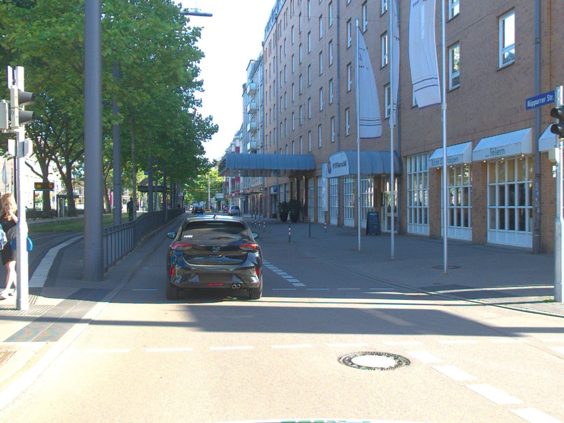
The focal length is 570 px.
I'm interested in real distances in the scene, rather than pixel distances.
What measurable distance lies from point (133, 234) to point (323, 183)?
94.2 ft

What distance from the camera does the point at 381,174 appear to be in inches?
1268

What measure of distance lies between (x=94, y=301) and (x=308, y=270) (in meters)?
6.39

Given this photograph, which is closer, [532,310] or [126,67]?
[532,310]

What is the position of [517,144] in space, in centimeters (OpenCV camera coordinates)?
(750, -204, 1795)

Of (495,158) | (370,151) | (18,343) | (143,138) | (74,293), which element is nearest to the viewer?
(18,343)

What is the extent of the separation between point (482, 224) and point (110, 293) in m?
14.9

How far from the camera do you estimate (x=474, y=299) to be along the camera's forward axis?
10.3 metres

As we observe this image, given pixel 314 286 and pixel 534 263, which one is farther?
pixel 534 263

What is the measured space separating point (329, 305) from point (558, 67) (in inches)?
463

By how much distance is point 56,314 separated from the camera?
26.7ft

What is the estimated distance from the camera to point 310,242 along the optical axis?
24.6 m

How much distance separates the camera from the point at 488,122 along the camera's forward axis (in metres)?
20.4

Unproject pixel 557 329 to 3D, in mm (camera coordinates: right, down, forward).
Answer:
(3772, 1533, 7718)

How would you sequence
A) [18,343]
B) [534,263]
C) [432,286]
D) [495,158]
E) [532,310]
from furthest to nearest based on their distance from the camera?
[495,158] → [534,263] → [432,286] → [532,310] → [18,343]

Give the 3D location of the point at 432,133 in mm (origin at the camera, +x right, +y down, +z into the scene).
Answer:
(6669, -3283, 24985)

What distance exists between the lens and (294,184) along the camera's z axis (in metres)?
58.4

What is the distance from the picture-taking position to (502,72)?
1945cm

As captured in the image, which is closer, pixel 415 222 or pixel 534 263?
pixel 534 263

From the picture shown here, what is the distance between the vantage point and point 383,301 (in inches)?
391

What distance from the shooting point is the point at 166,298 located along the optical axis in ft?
31.1

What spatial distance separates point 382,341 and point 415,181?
21866mm

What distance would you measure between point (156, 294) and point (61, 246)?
1105cm
